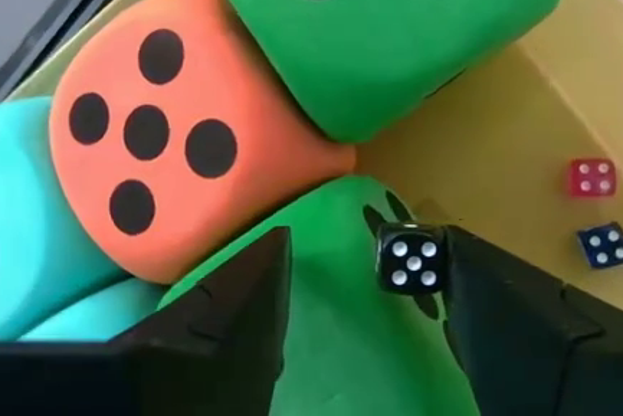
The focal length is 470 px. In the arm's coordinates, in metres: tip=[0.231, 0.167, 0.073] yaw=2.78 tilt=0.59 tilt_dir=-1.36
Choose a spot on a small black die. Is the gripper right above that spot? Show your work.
Small black die: at (412, 259)
Going straight down, the gripper lands at: (373, 241)
Error right in the image ~ 0.012 m
Error up in the image ~ -0.003 m
Image right, in the arm's axes = (cos(yaw), sin(yaw)) = (cos(2.78), sin(2.78)) = (-0.935, 0.354)
Image up, in the arm's axes = (-sin(yaw), cos(yaw)) = (-0.354, -0.935)
Move = error right * image right + error up * image up = 0.012 * (-0.935, 0.354) + (-0.003) * (-0.354, -0.935) = (-0.010, 0.007) m
Target = tip + move = (0.231, 0.167) + (-0.010, 0.007) = (0.221, 0.174) m
Distance to move = sqrt((-0.010)**2 + 0.007**2) = 0.012 m
Lined up (within 0.02 m)? 0.012 < 0.02, so yes
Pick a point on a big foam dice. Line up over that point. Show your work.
Big foam dice: at (171, 134)
Going straight down, the gripper lands at: (373, 241)
Error right in the image ~ -0.058 m
Error up in the image ~ 0.030 m
Image right, in the arm's axes = (cos(yaw), sin(yaw)) = (cos(2.78), sin(2.78)) = (-0.935, 0.354)
Image up, in the arm's axes = (-sin(yaw), cos(yaw)) = (-0.354, -0.935)
Move = error right * image right + error up * image up = -0.058 * (-0.935, 0.354) + 0.030 * (-0.354, -0.935) = (0.044, -0.049) m
Target = tip + move = (0.231, 0.167) + (0.044, -0.049) = (0.275, 0.118) m
Distance to move = sqrt(0.044**2 + (-0.049)**2) = 0.066 m
Lined up to begin with (within 0.02 m)? 0.066 >= 0.02, so no
